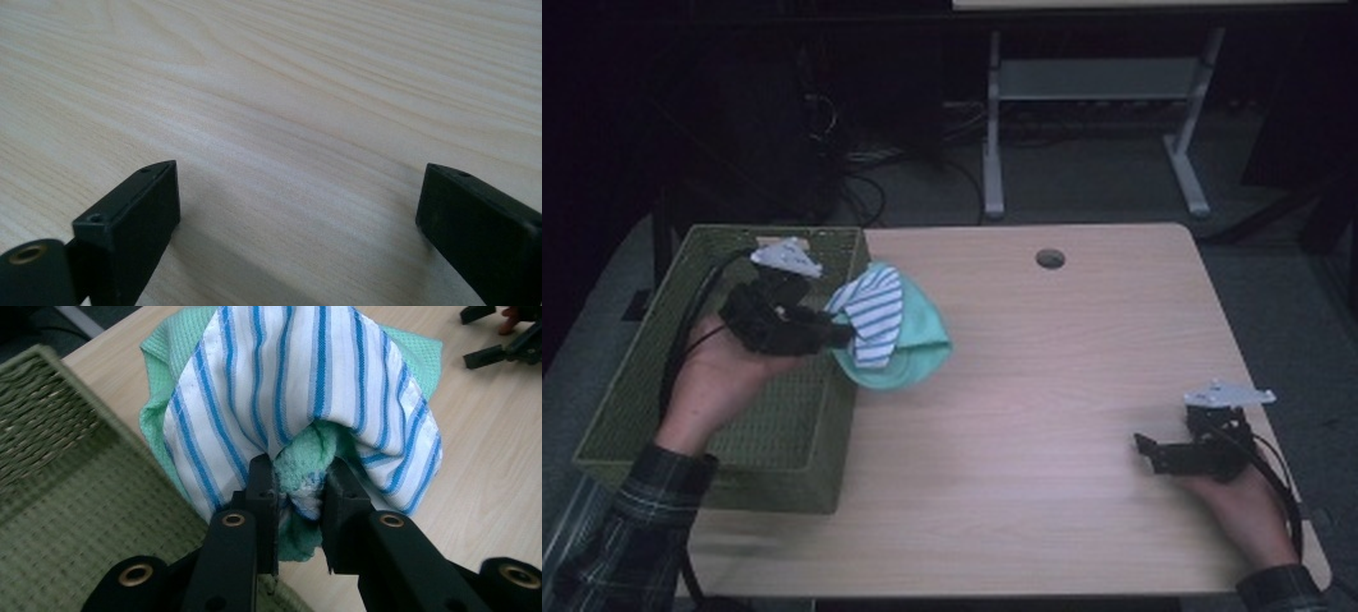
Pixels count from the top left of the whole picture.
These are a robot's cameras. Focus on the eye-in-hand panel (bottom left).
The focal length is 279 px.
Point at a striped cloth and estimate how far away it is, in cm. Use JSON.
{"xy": [288, 376], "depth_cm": 7.9}
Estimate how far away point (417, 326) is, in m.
0.410
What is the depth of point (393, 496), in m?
0.091
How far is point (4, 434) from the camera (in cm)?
26.0
